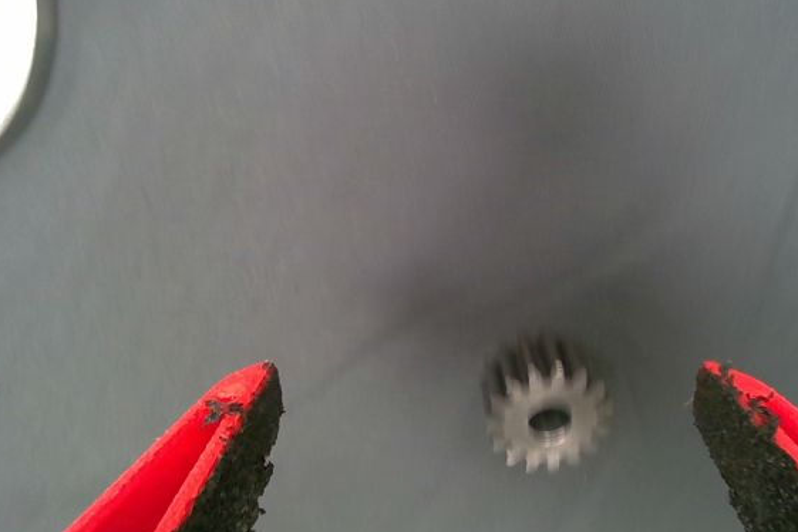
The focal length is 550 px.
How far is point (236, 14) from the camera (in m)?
0.152
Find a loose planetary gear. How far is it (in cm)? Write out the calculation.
Position in the image: (546, 404)
Endpoints: (521, 338), (567, 464)
Size in the image = sqrt((567 - 521)**2 + (464 - 338)**2) = 134 px
True size ~ 4.5 cm
Depth = focal length * true size / size in the image = 550 * 4.5 / 134 = 18.5 cm
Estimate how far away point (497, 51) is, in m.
0.158
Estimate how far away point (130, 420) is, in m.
0.203
